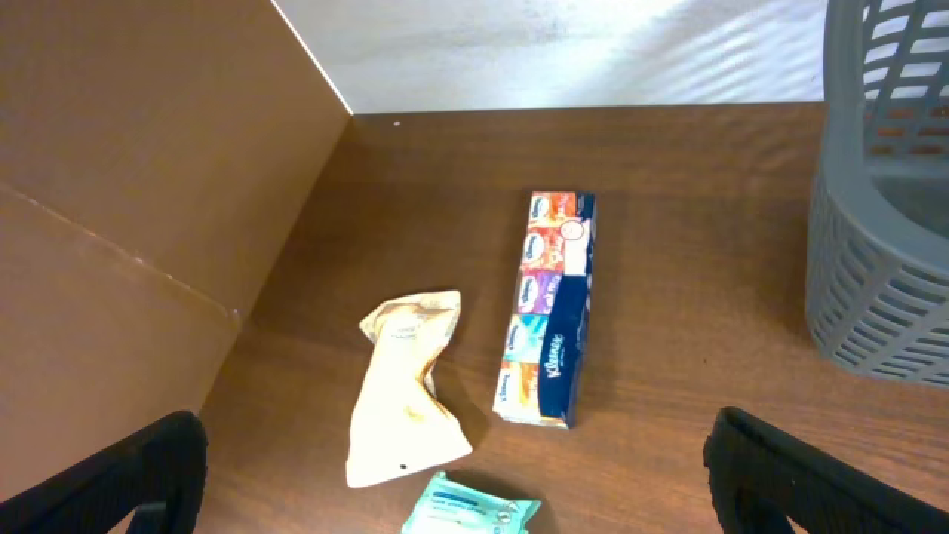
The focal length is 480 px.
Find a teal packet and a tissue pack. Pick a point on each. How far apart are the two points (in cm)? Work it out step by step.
Teal packet: pixel (455, 511), depth ≈ 45.8 cm
Tissue pack: pixel (544, 341), depth ≈ 49.2 cm
Difference across the image ≈ 18.0 cm
Depth difference = 49.2 − 45.8 = 3.4 cm
Straight-line distance = √(difference across the image² + depth difference²) = √(18.0² + 3.4²) = 18.3 cm
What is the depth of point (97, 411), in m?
0.548
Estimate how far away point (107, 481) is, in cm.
6.8
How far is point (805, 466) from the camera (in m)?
0.069
